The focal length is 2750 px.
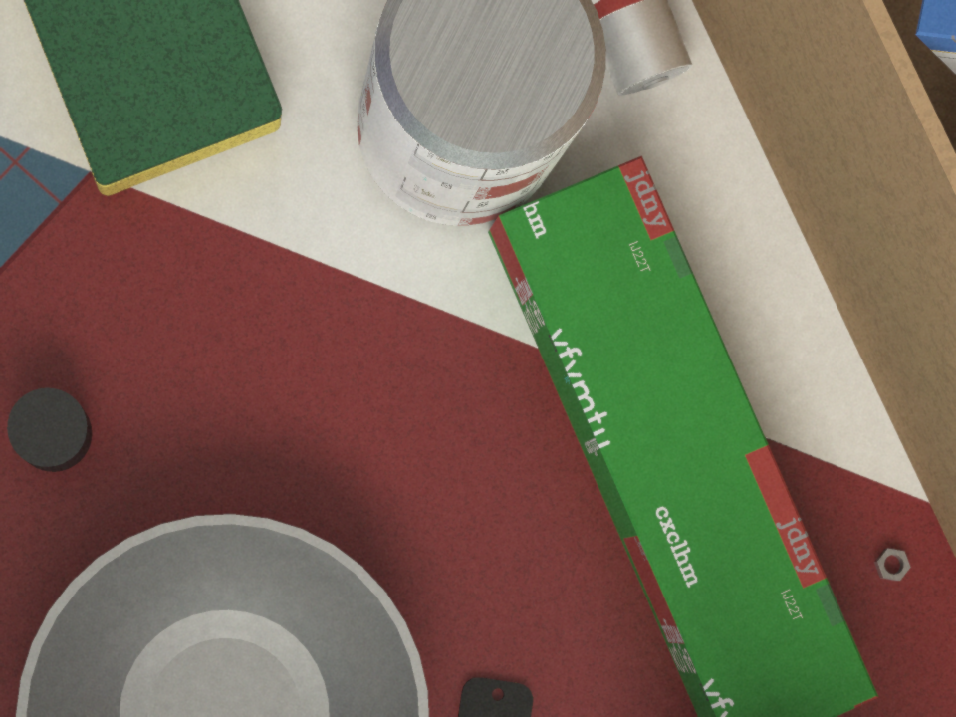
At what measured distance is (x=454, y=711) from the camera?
881mm

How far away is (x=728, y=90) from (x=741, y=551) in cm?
15.7

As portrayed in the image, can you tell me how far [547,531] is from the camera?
88.9 centimetres

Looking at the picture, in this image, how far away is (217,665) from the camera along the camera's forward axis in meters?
0.872

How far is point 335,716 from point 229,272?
0.480 feet

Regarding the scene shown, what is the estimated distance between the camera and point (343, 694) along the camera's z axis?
86.9 centimetres

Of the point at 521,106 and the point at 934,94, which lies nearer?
the point at 521,106

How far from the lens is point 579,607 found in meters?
0.887

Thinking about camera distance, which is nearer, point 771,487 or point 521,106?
point 521,106

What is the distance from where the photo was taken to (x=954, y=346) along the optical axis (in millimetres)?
796

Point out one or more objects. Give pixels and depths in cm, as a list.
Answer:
- can [476, 101]: 77.4 cm
- battery [641, 43]: 87.8 cm

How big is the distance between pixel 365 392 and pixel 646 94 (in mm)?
135

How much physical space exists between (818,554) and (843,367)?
0.202ft

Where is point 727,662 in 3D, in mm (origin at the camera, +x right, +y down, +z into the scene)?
(77, 94, 849)

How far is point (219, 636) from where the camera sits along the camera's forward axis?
2.862ft

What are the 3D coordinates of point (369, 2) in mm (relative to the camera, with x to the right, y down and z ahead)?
(-35, -116, 898)

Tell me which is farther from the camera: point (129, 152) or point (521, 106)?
point (129, 152)

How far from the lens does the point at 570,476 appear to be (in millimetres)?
891
